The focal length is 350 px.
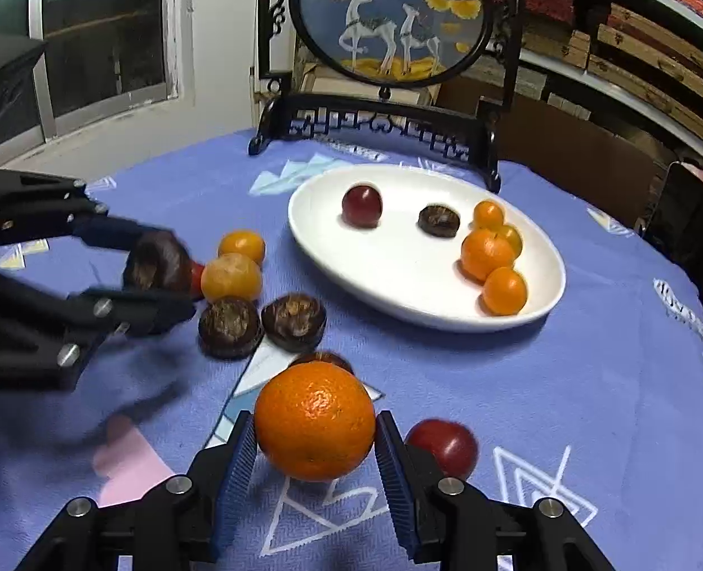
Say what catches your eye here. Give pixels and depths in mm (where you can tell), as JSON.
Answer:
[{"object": "framed deer screen", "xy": [391, 11]}, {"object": "white plate", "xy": [399, 298]}, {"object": "blue cloth", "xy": [596, 400], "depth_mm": 204}, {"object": "red fruit", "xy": [444, 447], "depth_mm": 139}]

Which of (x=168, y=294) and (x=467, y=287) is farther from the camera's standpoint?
(x=467, y=287)

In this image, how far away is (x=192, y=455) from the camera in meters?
0.15

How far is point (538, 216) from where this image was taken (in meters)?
0.44

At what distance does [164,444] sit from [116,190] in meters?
0.39

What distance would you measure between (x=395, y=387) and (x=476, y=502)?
0.459 feet

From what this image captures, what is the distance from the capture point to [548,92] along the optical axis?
0.94 m

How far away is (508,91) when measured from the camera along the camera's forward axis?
1.474ft

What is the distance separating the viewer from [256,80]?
1.31 meters

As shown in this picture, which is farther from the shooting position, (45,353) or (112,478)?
(112,478)

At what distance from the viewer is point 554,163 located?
99.2cm

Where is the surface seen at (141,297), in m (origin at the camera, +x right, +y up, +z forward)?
(-0.088, -0.003, 0.127)

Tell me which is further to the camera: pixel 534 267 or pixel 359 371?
pixel 534 267

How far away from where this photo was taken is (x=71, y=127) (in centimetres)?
86.3

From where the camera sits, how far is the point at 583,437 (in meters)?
0.18

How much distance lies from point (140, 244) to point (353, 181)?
0.26m

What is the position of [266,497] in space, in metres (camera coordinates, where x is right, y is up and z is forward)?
(-0.039, -0.101, 0.141)

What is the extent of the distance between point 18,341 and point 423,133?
0.57m
